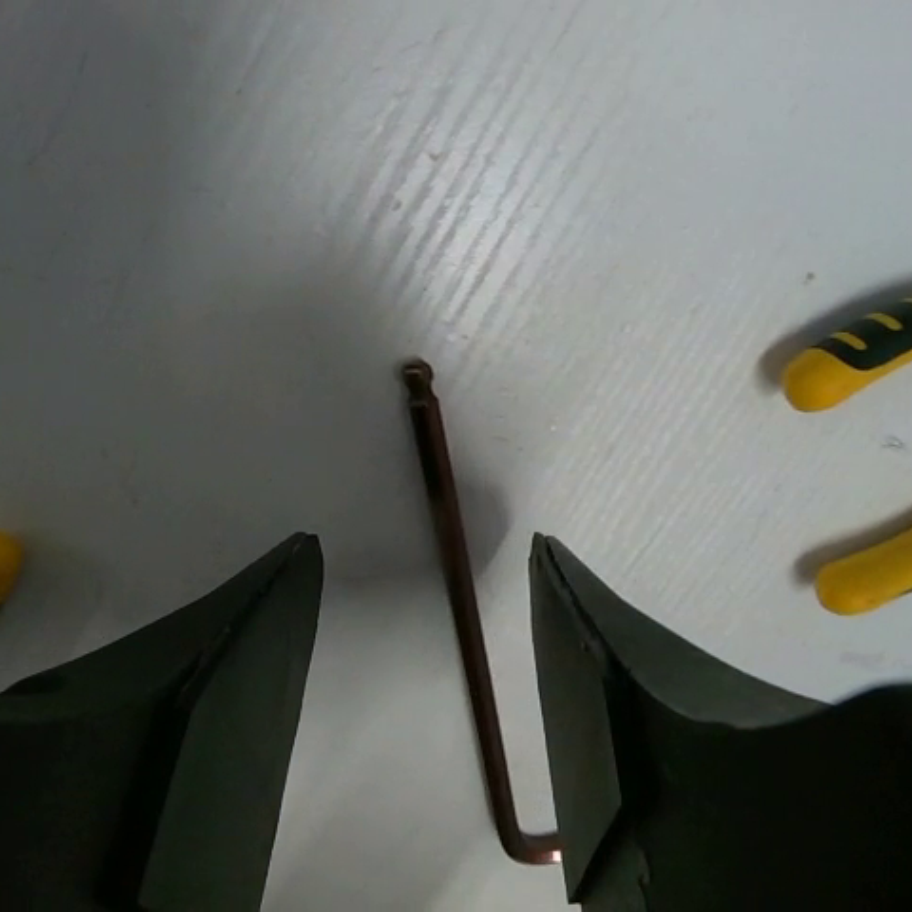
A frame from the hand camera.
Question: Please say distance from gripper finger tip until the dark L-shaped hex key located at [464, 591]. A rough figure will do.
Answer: 2 cm

